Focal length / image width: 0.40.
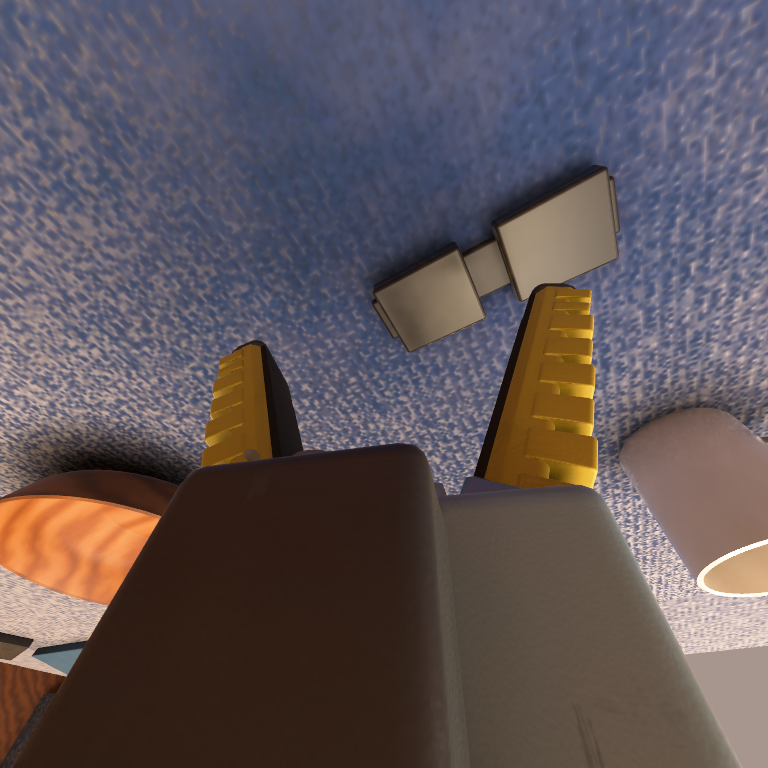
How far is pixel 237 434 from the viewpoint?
0.314 ft

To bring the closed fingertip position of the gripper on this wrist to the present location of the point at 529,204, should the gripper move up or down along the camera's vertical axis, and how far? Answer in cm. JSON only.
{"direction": "up", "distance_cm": 6.6}

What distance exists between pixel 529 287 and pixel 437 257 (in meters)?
0.052

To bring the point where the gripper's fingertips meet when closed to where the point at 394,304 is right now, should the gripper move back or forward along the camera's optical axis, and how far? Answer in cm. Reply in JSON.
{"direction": "forward", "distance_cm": 3.9}

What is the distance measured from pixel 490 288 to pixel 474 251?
0.91 inches

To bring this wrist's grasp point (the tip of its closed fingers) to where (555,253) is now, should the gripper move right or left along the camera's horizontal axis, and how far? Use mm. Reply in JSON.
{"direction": "right", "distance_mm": 80}

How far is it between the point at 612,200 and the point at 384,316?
12.4 centimetres

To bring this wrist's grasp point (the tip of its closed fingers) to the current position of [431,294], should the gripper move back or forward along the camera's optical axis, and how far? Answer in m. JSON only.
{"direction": "forward", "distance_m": 0.035}

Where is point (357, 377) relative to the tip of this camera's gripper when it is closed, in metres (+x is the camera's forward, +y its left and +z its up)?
(0.089, 0.023, -0.013)

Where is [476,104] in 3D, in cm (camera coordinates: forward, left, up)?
(14.1, -3.9, 11.9)

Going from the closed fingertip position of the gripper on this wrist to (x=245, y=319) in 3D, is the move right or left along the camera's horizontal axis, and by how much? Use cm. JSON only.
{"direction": "left", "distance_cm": 9.0}

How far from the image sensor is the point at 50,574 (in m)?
0.326

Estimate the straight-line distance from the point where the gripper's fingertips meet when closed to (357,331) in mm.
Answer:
72

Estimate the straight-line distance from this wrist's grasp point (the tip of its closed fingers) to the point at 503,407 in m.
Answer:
0.068

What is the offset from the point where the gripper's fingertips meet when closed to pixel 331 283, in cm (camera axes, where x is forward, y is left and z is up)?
(4.8, 3.5, 4.0)

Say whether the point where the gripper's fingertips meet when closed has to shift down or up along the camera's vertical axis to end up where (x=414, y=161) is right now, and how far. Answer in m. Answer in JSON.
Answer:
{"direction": "up", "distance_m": 0.086}

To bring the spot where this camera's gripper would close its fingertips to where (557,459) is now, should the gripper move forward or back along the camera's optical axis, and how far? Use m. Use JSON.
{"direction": "back", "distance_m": 0.076}

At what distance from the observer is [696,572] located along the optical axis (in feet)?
0.659

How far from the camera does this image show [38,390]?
9.53 inches

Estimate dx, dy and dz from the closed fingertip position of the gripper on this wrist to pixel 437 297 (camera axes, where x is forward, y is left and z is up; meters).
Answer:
(0.036, -0.024, 0.029)
